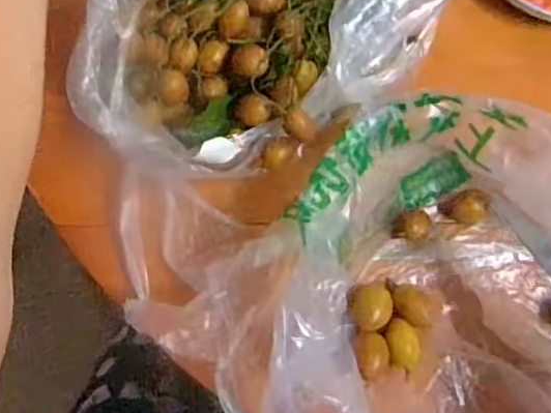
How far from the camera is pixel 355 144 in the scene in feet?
1.342

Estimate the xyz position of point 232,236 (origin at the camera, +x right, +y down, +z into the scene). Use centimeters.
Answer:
(-3.3, 2.0, 42.7)

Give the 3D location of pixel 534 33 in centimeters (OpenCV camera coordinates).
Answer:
(22.5, -15.4, 53.5)

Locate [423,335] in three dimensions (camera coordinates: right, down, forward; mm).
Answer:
(93, 82, 418)

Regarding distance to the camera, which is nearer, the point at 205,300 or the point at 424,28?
the point at 205,300

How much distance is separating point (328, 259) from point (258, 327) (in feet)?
0.238

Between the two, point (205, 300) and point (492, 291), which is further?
point (492, 291)

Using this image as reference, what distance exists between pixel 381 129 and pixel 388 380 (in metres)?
0.164

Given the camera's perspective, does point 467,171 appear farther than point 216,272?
Yes

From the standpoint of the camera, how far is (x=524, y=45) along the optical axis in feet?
1.763

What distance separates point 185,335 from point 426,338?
161 millimetres

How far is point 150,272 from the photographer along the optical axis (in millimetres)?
412

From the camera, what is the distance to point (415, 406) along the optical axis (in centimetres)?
40.3

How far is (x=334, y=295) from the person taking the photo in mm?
342

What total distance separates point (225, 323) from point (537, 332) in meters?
0.226

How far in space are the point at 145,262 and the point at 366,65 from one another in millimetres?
206

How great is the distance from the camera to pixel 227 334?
0.377m

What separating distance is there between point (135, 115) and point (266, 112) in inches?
3.61

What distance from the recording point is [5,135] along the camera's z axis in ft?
0.952

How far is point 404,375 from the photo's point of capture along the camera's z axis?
0.408 meters

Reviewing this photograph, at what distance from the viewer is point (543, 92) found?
21.62 inches
